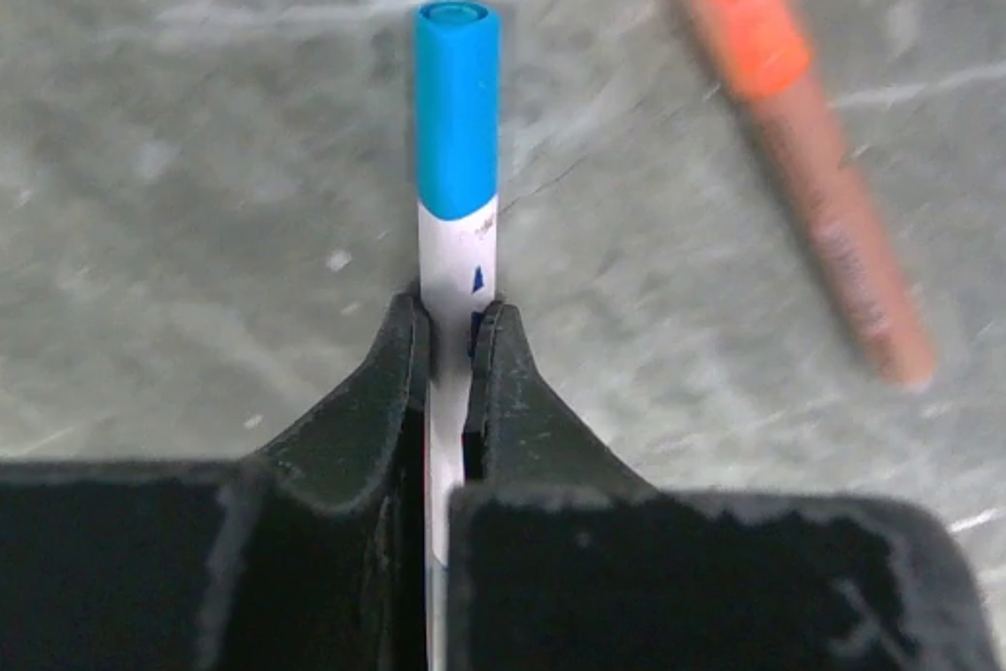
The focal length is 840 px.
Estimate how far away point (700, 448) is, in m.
0.182
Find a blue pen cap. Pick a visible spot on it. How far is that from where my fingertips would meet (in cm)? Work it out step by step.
Where the fingertips would meet: at (467, 317), depth ≈ 14.9 cm
Blue pen cap: at (454, 24), depth ≈ 11.1 cm
Ahead = object depth - fingertip depth = 11.1 - 14.9 = -3.8 cm
Right of the fingertips ≈ 0.0 cm
Down from the fingertips ≈ -4.3 cm
Total distance = √(ahead² + right² + down²) = √((-3.8)² + 0.0² + (-4.3)²) = 5.7 cm
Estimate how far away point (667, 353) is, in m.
0.165
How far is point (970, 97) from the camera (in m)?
0.137
